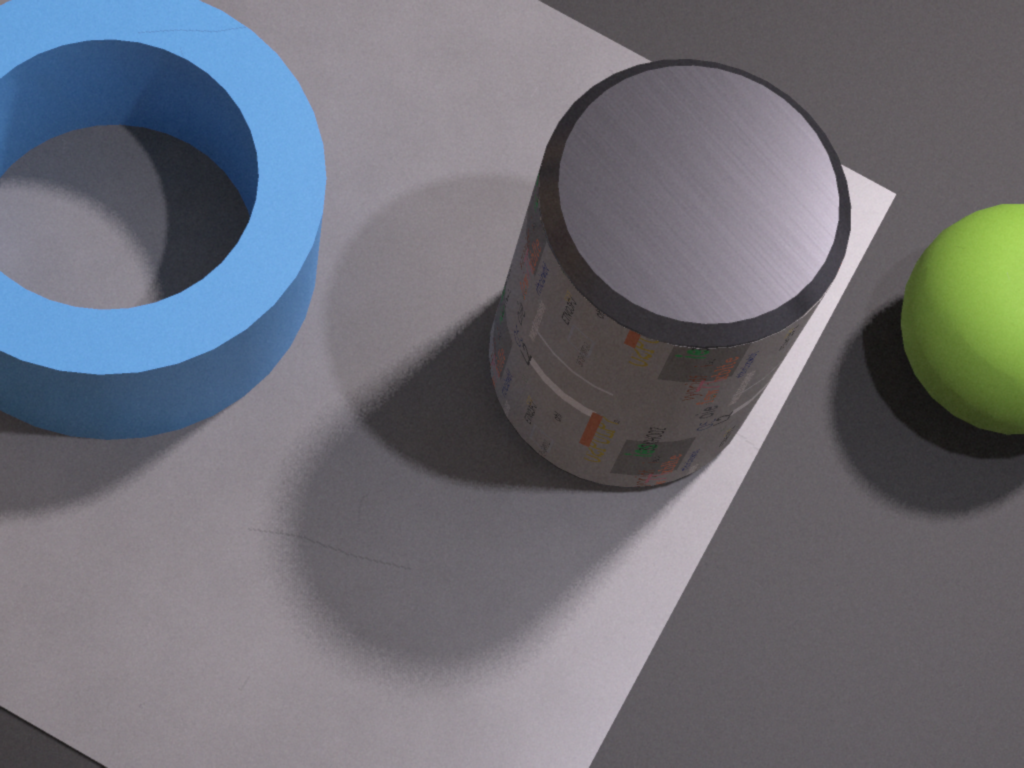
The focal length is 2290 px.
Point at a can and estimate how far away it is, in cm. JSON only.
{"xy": [664, 269], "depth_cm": 52.2}
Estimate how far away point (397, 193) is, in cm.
64.2
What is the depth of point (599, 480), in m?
0.611
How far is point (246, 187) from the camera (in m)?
0.624
